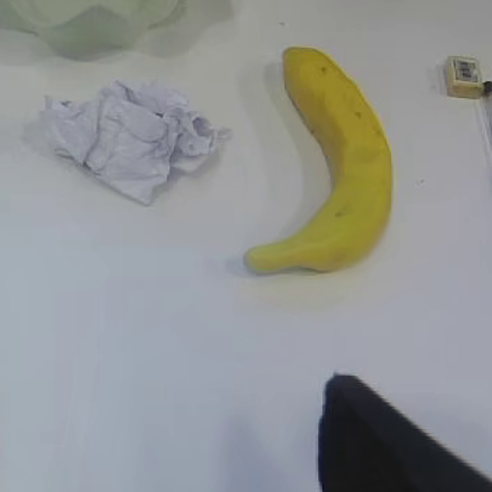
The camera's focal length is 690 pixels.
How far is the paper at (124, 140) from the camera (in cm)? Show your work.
Physical size ~ 6.9 cm
Edges: (101, 180), (157, 86)
Apparent size = sqrt((157 - 101)**2 + (180 - 86)**2) = 109 px
Depth = focal length * physical size / apparent size = 690 * 6.9 / 109 = 43.7 cm
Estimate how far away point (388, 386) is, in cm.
36.8
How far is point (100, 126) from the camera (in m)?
0.430
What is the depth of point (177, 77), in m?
0.508
